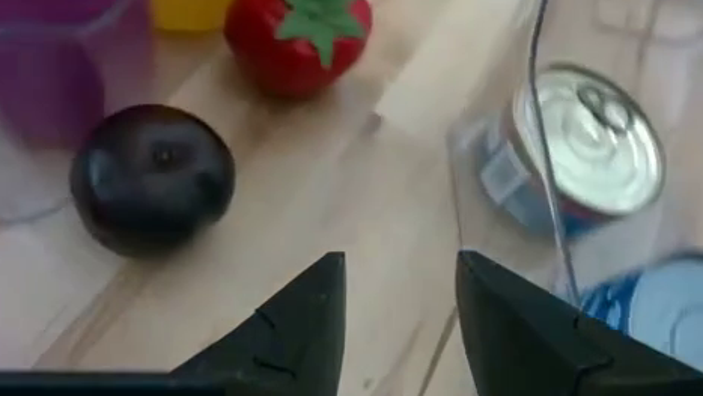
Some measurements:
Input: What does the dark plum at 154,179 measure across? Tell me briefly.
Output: About 5.4 centimeters.
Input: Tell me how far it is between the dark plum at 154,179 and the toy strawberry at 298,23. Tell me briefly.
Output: roughly 9.0 centimeters
